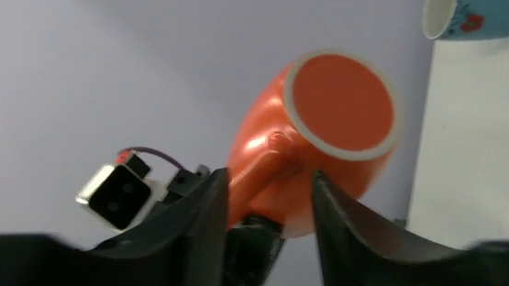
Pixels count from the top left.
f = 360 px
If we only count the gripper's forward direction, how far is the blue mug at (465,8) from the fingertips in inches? 11.8
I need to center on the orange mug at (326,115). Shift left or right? right
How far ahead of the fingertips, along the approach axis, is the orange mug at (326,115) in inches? 0.7
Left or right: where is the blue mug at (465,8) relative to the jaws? right
